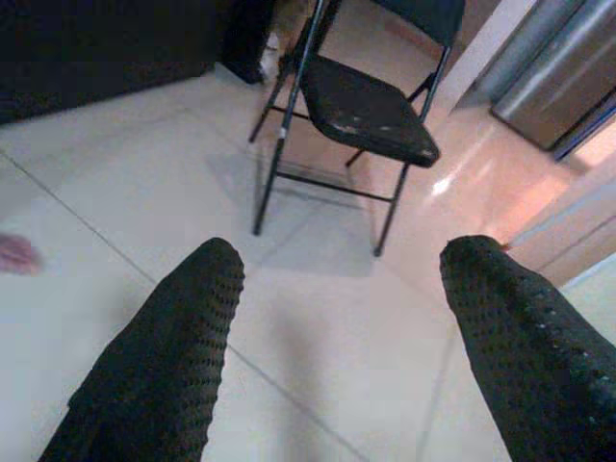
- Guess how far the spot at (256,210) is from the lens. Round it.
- 106 centimeters
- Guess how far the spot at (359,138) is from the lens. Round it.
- 84 centimeters
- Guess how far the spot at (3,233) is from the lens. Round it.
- 77 centimeters
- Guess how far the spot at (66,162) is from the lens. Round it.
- 92 centimeters
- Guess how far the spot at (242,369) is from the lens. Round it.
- 79 centimeters
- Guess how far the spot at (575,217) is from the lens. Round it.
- 114 centimeters
